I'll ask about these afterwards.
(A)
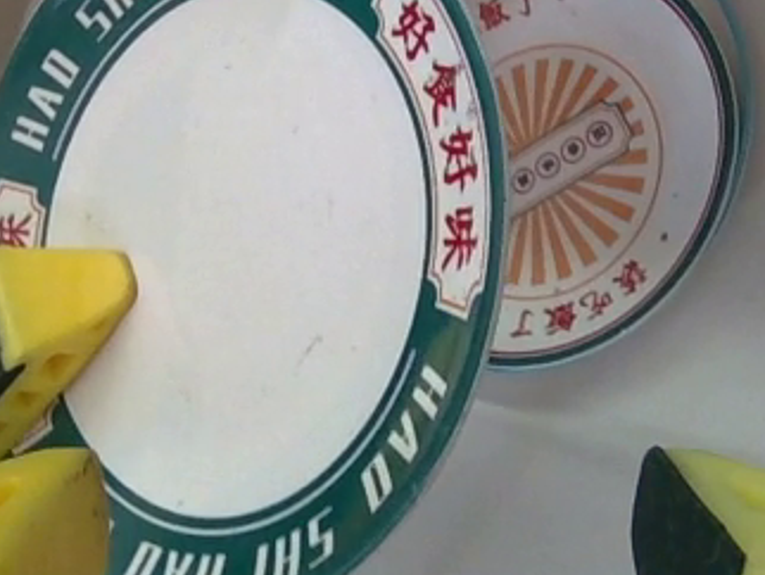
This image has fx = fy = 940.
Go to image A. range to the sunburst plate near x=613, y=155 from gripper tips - 31 centimetres
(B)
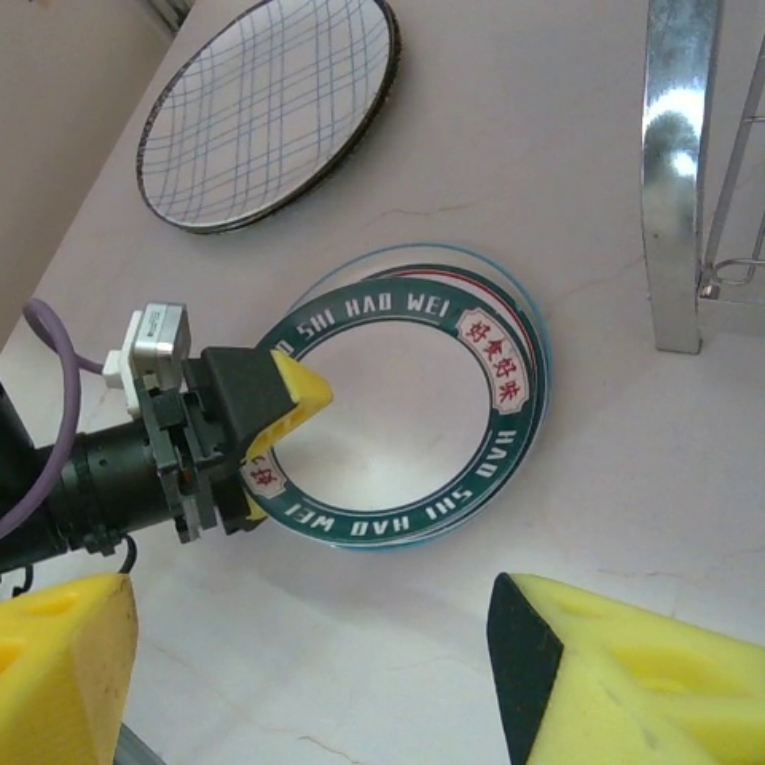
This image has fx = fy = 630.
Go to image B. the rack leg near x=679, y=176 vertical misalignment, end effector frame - Up 4 centimetres
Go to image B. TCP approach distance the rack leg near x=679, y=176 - 17 centimetres
